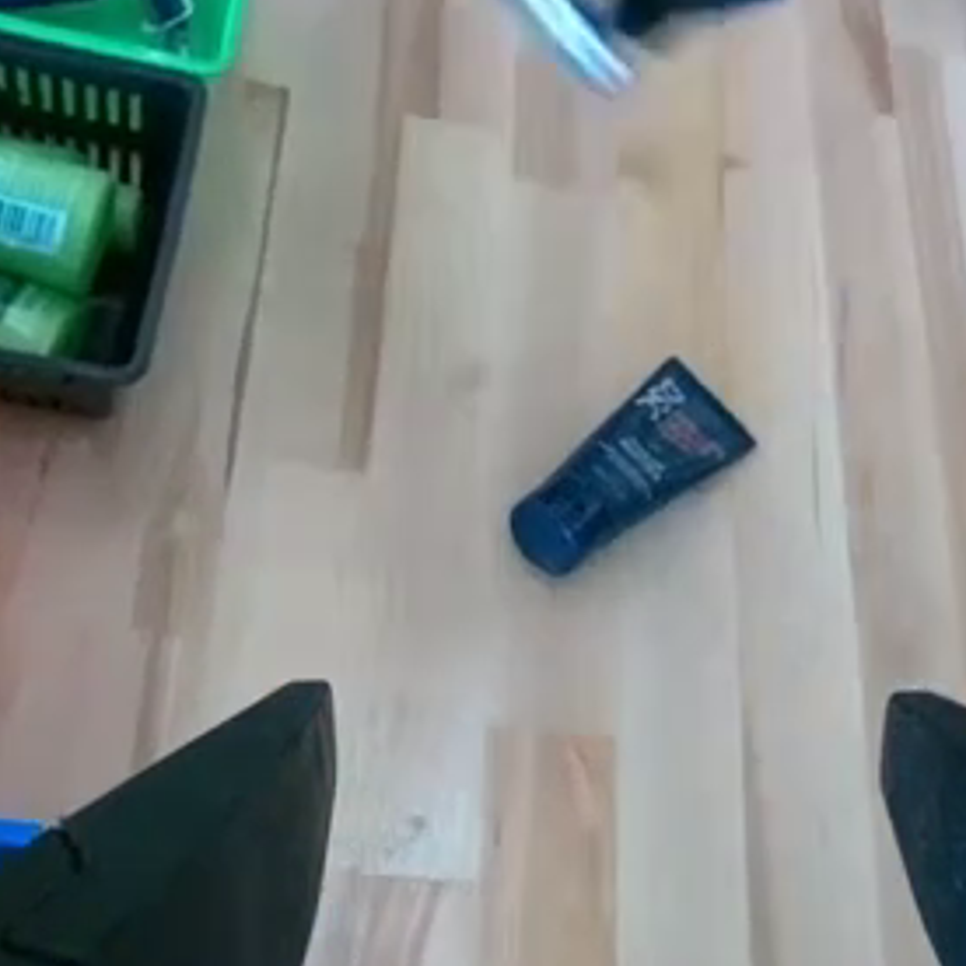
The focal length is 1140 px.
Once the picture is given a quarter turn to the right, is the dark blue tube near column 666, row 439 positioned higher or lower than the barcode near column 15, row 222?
lower
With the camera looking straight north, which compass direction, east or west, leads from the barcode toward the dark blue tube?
east
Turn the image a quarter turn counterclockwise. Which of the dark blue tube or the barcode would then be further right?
the dark blue tube
